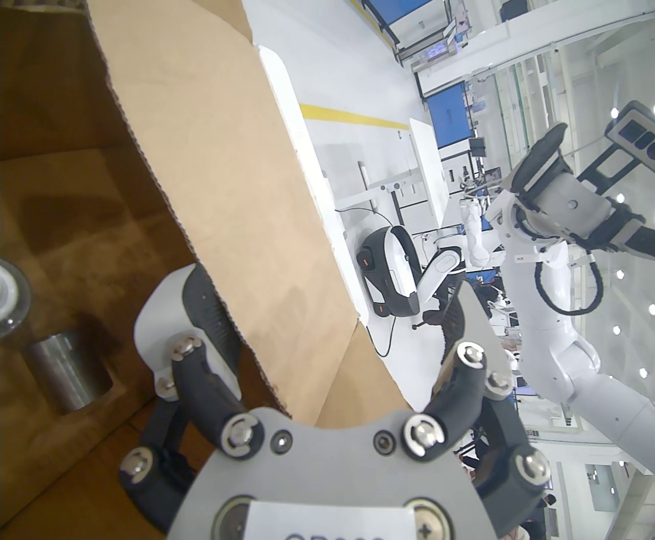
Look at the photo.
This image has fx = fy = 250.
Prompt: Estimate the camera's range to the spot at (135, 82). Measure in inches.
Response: 3.3 inches

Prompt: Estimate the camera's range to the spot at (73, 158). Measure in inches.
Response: 7.2 inches

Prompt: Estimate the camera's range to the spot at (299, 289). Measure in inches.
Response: 6.2 inches

